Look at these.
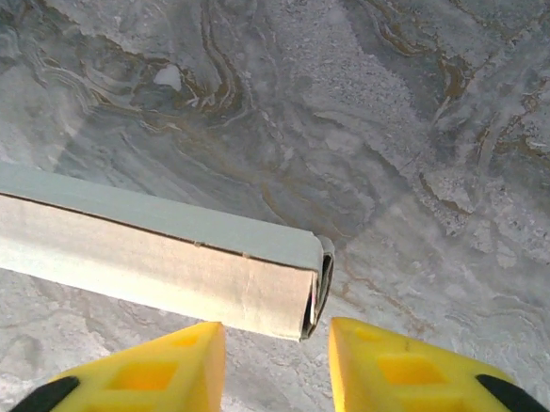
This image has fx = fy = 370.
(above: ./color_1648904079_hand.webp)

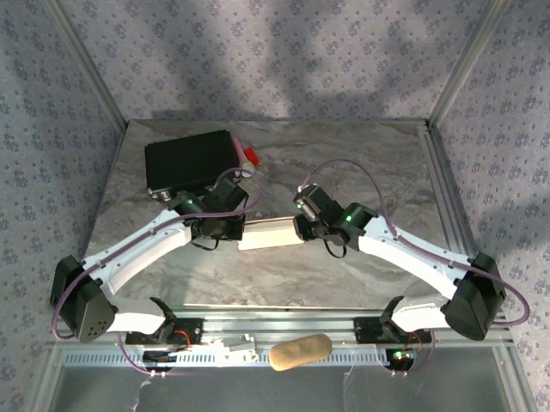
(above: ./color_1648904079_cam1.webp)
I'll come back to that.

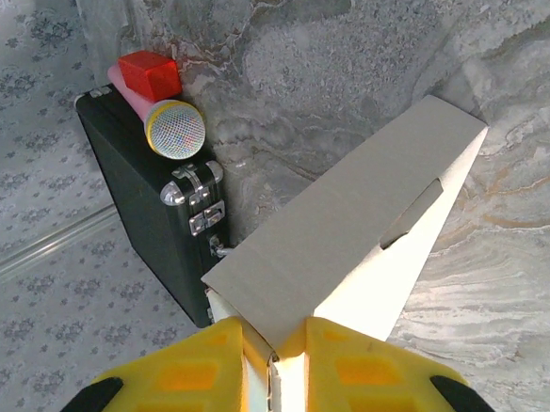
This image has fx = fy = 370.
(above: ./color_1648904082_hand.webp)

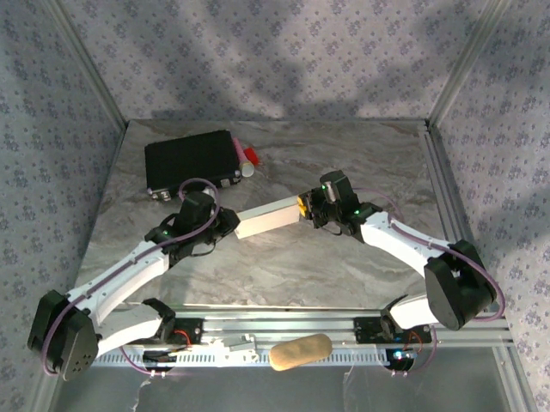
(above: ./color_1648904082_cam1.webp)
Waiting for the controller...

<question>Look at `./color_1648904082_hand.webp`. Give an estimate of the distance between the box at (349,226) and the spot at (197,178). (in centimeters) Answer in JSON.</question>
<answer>{"value_cm": 24.3}</answer>
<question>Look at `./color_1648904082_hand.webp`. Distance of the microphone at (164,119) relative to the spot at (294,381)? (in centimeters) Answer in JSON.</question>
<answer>{"value_cm": 26.5}</answer>
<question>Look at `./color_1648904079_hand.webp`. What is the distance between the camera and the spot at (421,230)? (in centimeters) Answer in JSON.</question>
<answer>{"value_cm": 23.6}</answer>
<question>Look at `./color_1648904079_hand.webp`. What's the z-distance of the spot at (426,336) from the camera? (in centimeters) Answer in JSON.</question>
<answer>{"value_cm": 22.8}</answer>
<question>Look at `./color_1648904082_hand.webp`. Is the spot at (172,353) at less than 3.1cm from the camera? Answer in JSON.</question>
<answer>{"value": false}</answer>
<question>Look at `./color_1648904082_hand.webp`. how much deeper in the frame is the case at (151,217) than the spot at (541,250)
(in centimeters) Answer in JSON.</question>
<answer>{"value_cm": 23.6}</answer>
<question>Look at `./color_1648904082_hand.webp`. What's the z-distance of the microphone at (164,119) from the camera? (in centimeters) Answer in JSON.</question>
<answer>{"value_cm": 30.9}</answer>
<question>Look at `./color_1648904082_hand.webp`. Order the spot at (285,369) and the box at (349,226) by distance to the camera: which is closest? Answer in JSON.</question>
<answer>{"value": "spot at (285,369)"}</answer>
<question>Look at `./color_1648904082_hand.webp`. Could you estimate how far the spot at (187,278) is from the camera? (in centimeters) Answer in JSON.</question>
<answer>{"value_cm": 42.5}</answer>
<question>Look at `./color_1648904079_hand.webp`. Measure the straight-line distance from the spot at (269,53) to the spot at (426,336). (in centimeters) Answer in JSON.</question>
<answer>{"value_cm": 21.6}</answer>
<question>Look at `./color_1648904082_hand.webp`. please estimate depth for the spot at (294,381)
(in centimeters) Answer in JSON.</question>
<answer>{"value_cm": 9.4}</answer>
